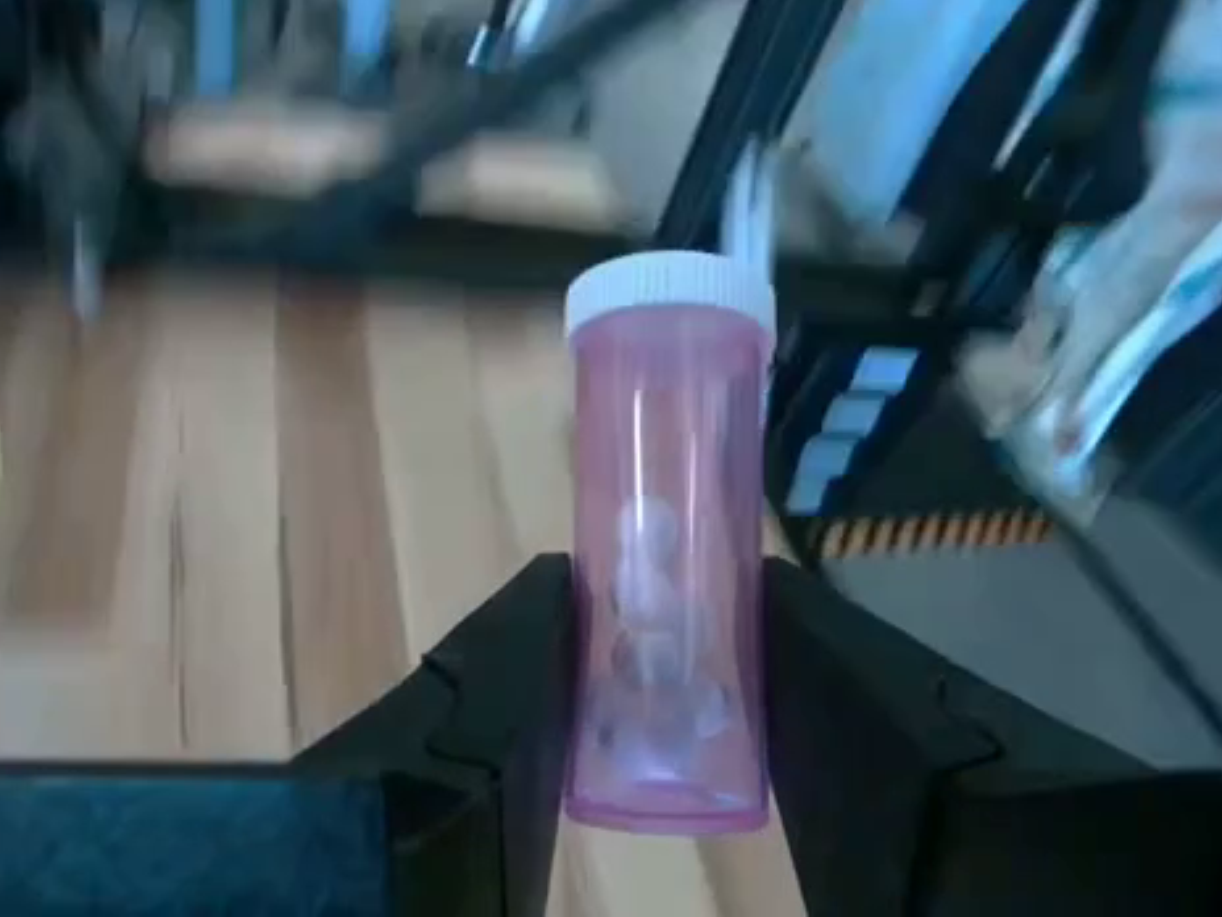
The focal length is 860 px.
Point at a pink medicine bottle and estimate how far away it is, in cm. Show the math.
Pixel: (667, 562)
Endpoints: (666, 831), (669, 251)
Apparent span = √((669 − 666)² + (831 − 251)²) = 580 px
True span ≈ 6.4 cm
Depth = focal length × true span ÷ apparent span = 860 × 6.4 ÷ 580 = 9.5 cm
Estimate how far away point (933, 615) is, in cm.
159.8
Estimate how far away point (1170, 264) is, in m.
2.123
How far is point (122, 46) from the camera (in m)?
0.408
